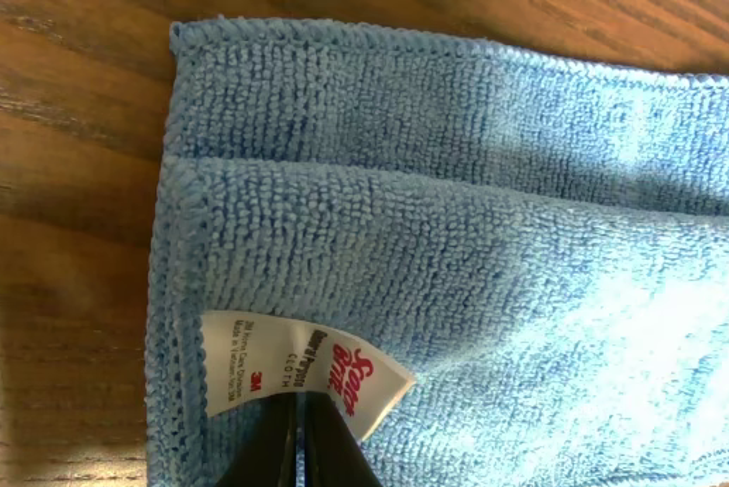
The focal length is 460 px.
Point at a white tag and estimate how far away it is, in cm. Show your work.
Position in the image: (272, 355)
Opposite edges: (205, 360), (404, 391)
Size in the image = sqrt((404 - 205)^2 + (391 - 360)^2) = 201 px
True size: about 3.9 cm
Distance from the camera = focal length * true size / size in the image = 460 * 3.9 / 201 = 8.9 cm
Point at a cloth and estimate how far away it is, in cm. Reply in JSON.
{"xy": [460, 198], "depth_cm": 8.7}
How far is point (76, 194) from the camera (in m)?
0.08
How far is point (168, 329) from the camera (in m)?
0.08
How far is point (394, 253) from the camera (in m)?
0.08
